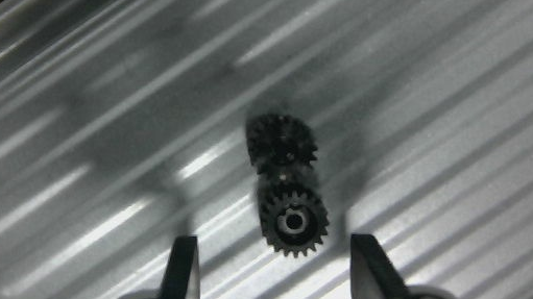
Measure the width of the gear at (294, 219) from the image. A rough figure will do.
Approximately 2cm.
